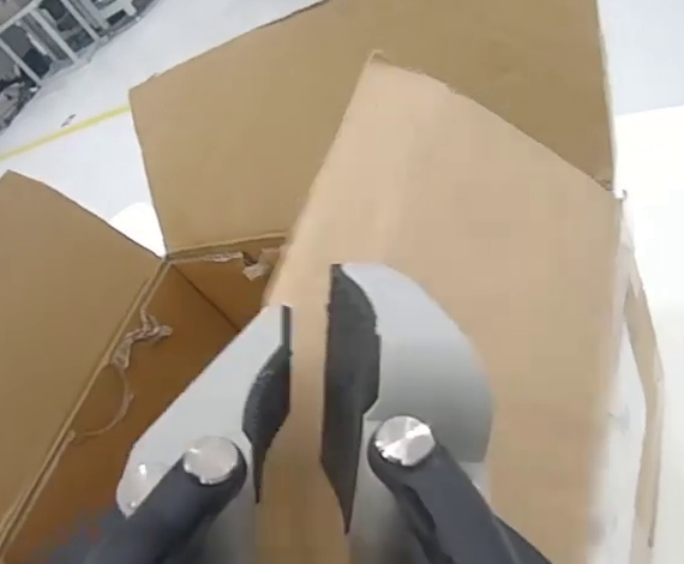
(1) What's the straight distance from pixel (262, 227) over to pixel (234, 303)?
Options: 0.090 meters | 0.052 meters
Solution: 0.090 meters
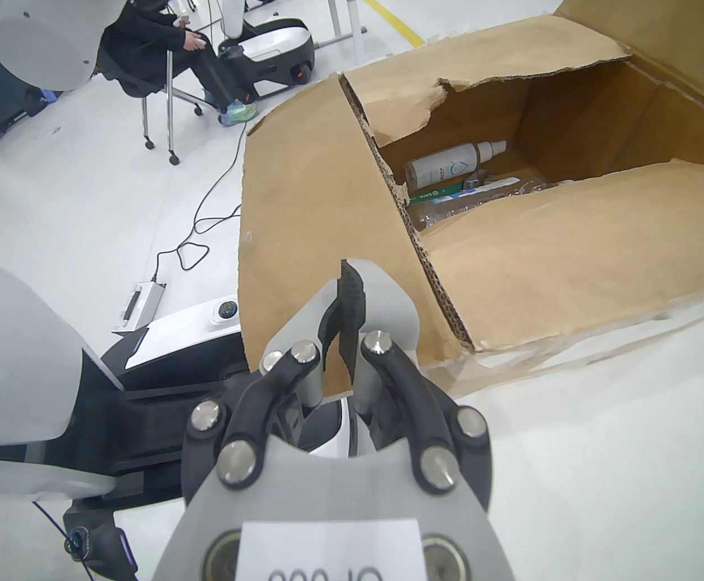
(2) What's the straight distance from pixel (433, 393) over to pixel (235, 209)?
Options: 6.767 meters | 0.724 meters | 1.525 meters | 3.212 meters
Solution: 1.525 meters
